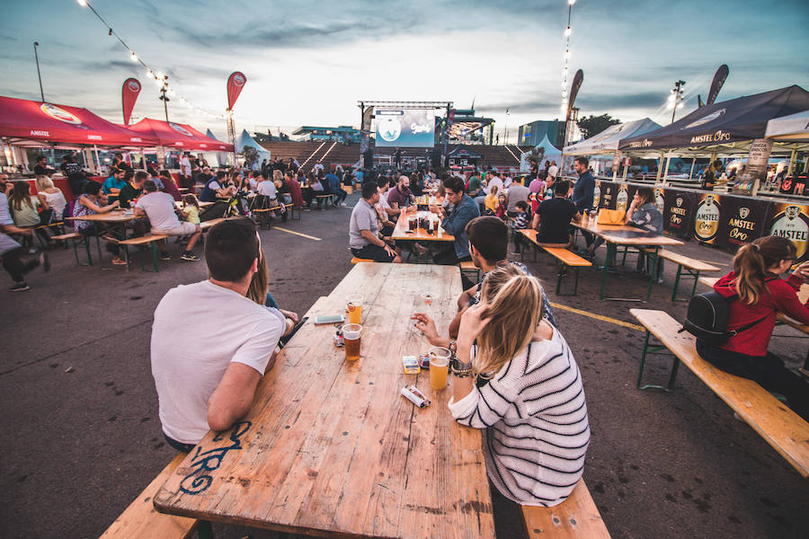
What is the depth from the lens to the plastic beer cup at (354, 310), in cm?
240.2
